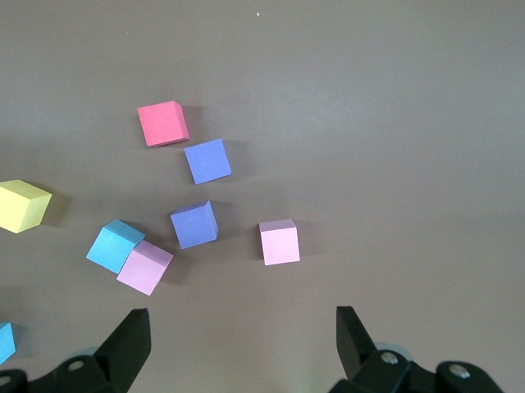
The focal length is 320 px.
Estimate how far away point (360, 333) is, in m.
0.122
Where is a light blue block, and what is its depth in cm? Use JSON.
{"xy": [116, 241], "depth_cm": 52.3}
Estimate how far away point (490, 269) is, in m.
0.628
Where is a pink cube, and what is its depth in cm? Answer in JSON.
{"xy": [162, 122], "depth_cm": 49.7}
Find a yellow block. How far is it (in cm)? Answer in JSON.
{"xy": [25, 202], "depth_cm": 50.5}
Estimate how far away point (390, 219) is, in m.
0.602
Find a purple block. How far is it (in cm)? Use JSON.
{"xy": [280, 239], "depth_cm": 53.4}
